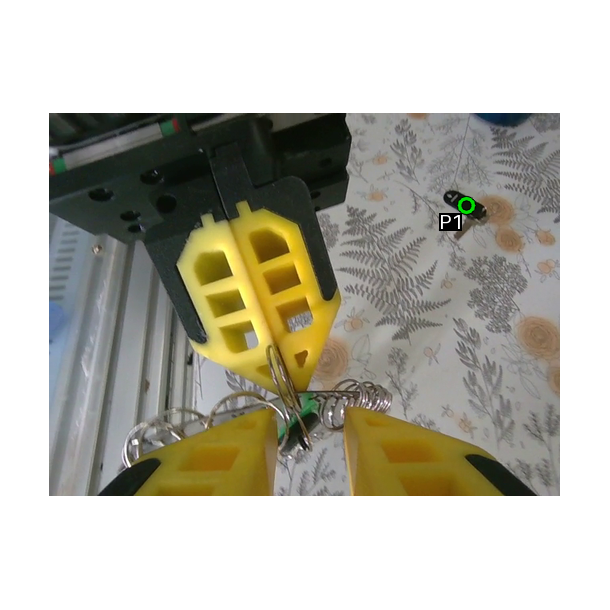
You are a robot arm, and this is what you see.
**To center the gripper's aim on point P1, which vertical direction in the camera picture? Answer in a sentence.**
Going by the hand-eye camera, the hand must shift toward point P1 up.

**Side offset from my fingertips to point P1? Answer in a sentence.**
Lining my fingers up with point P1 takes a sideways move of 0.174m right.

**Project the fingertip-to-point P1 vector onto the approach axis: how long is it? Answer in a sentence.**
The approach depth from the fingertips to point P1 is about 0.278m.

